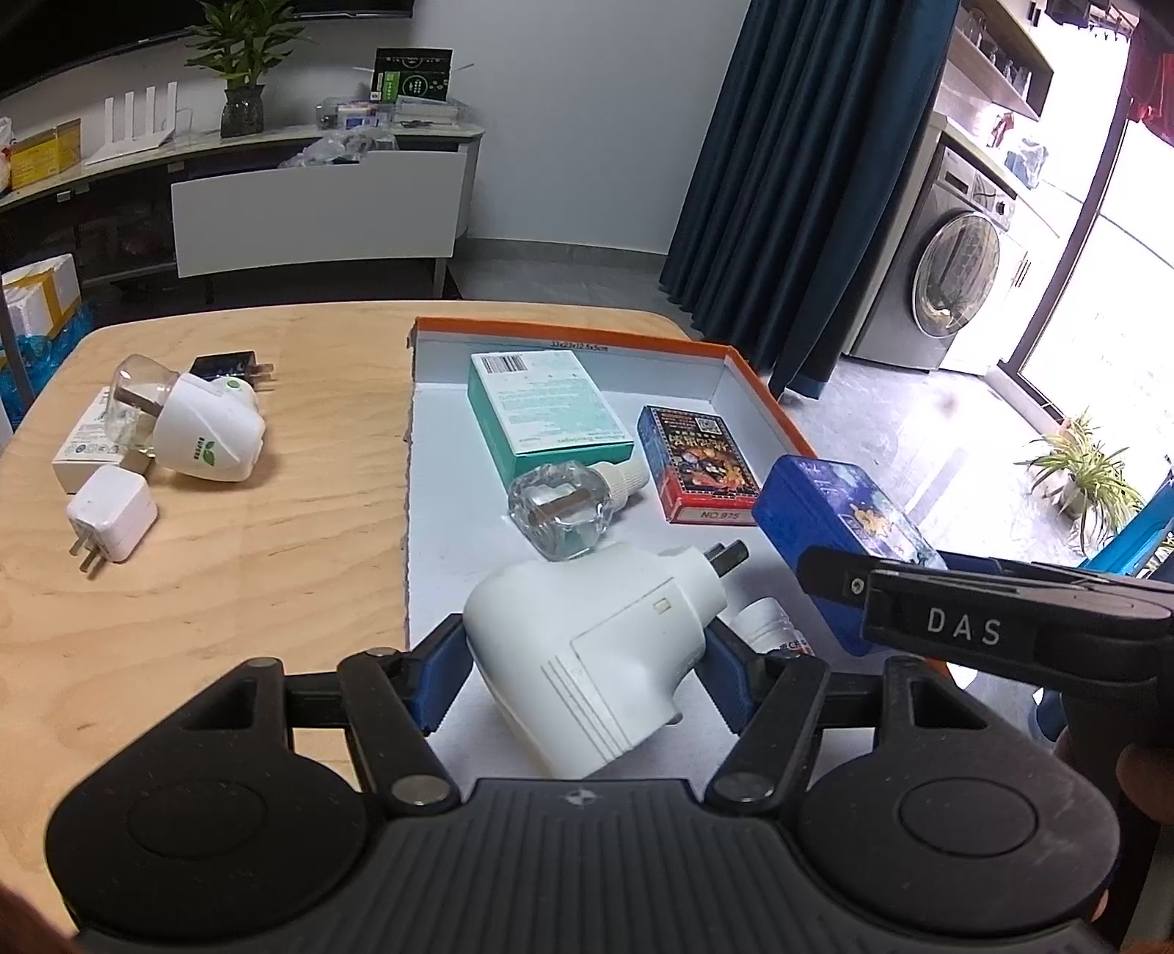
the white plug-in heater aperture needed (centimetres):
6.3
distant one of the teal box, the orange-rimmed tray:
orange-rimmed tray
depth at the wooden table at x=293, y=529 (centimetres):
24.2
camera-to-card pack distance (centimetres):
31.2
